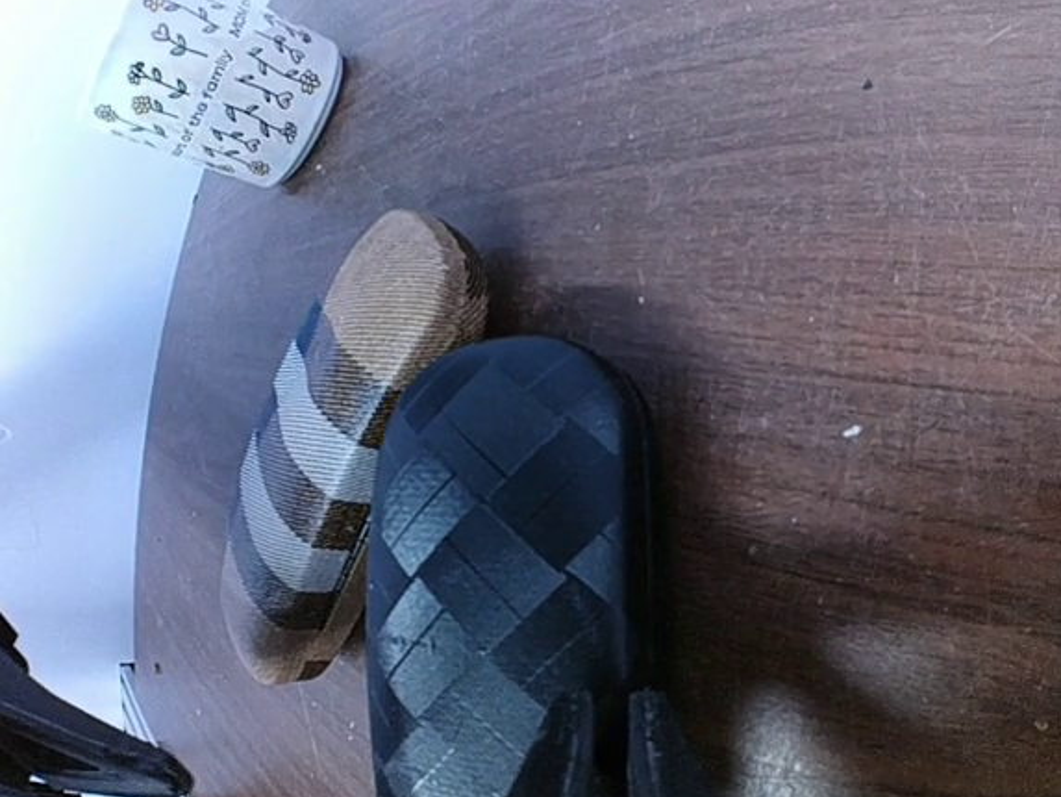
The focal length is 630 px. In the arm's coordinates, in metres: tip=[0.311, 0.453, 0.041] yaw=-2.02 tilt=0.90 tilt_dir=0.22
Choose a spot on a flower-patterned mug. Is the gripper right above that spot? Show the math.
Flower-patterned mug: at (212, 80)
Spot straight below the gripper: (614, 716)
Error right in the image ≈ -0.181 m
Error up in the image ≈ 0.217 m
Image right, in the arm's axes = (cos(yaw), sin(yaw)) = (cos(-2.02), sin(-2.02)) = (-0.434, -0.901)
Image up, in the arm's axes = (-sin(yaw), cos(yaw)) = (0.901, -0.434)
Move = error right * image right + error up * image up = -0.181 * (-0.434, -0.901) + 0.217 * (0.901, -0.434) = (0.274, 0.069) m
Goal = tip + move = (0.311, 0.453) + (0.274, 0.069) = (0.585, 0.522) m
Distance to move = sqrt(0.274^2 + 0.069^2) = 0.283 m
Lined up (within 0.02 m)? 0.283 >= 0.02, so no
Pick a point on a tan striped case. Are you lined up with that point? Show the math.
Tan striped case: at (404, 303)
Spot straight below the gripper: (614, 716)
Error right in the image ≈ -0.052 m
Error up in the image ≈ 0.083 m
Image right, in the arm's axes = (cos(yaw), sin(yaw)) = (cos(-2.02), sin(-2.02)) = (-0.434, -0.901)
Image up, in the arm's axes = (-sin(yaw), cos(yaw)) = (0.901, -0.434)
Move = error right * image right + error up * image up = -0.052 * (-0.434, -0.901) + 0.083 * (0.901, -0.434) = (0.097, 0.011) m
Goal = tip + move = (0.311, 0.453) + (0.097, 0.011) = (0.408, 0.464) m
Distance to move = sqrt(0.097^2 + 0.011^2) = 0.098 m
Lined up (within 0.02 m)? 0.098 >= 0.02, so no
